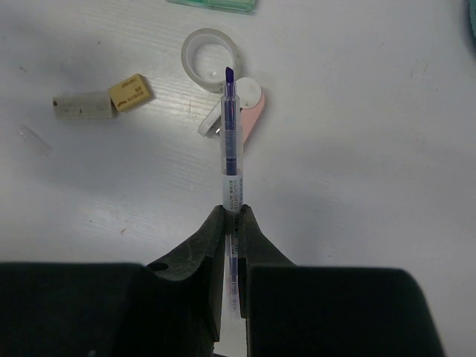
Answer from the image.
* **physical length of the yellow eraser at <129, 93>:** 34mm.
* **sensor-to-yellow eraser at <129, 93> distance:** 259mm.
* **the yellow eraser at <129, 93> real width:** 23mm.
